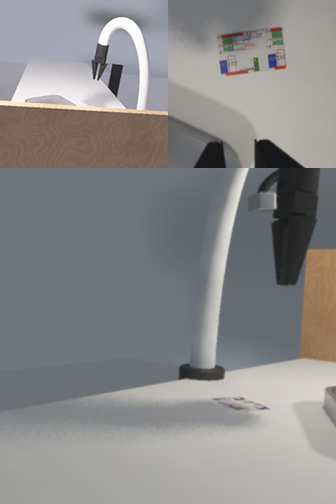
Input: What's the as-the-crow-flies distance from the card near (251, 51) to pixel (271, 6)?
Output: Around 6.3 centimeters.
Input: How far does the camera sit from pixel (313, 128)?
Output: Around 30.9 centimeters.
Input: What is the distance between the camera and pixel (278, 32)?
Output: Around 28.2 centimeters.
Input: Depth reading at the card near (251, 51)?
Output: Around 28.1 centimeters.
